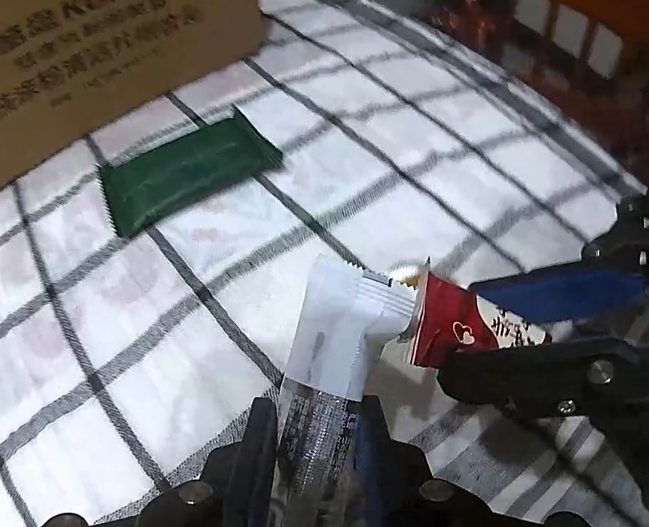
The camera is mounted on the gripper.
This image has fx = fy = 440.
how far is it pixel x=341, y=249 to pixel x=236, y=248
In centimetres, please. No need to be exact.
~5 centimetres
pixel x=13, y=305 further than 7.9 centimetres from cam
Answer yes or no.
yes
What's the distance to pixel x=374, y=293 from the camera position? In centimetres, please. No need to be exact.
~11 centimetres
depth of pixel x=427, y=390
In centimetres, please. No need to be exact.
~17 centimetres
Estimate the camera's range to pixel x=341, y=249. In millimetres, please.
~202 millimetres
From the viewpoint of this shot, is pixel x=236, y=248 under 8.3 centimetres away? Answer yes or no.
no
